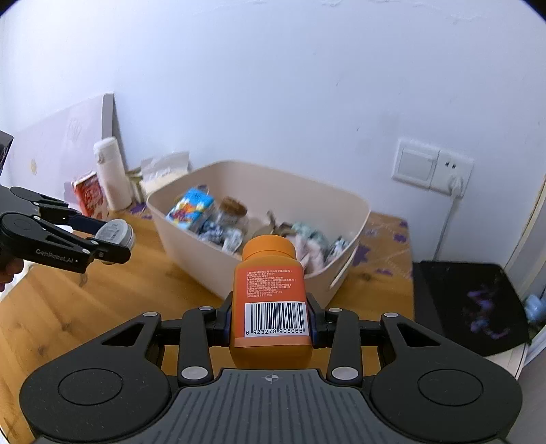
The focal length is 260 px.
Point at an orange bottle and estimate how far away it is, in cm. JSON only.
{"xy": [270, 322], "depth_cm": 9.6}
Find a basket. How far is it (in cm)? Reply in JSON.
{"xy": [336, 211], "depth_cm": 39.5}
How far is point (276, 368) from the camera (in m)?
0.094
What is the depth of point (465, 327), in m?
0.350
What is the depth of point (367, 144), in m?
0.477
